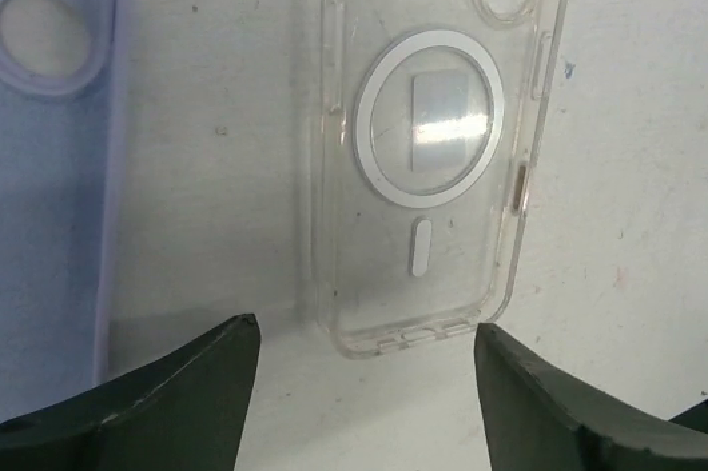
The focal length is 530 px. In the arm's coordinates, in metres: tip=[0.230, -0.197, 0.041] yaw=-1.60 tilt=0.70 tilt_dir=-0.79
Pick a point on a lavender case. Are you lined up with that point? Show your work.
Lavender case: at (39, 138)
Going straight down, the gripper lands at: (324, 294)
Gap right in the image ~ -0.069 m
Gap up in the image ~ 0.056 m
Image right, in the arm's axes = (cos(yaw), sin(yaw)) = (cos(-1.60), sin(-1.60)) = (-0.029, -1.000)
Image up, in the arm's axes = (-sin(yaw), cos(yaw)) = (1.000, -0.029)
Move = gap right * image right + gap up * image up = -0.069 * (-0.029, -1.000) + 0.056 * (1.000, -0.029) = (0.058, 0.067) m
Target = tip + move = (0.230, -0.197) + (0.058, 0.067) = (0.288, -0.130) m
Distance to move = sqrt(0.058**2 + 0.067**2) = 0.089 m
Lined up (within 0.02 m)? 0.089 >= 0.02, so no
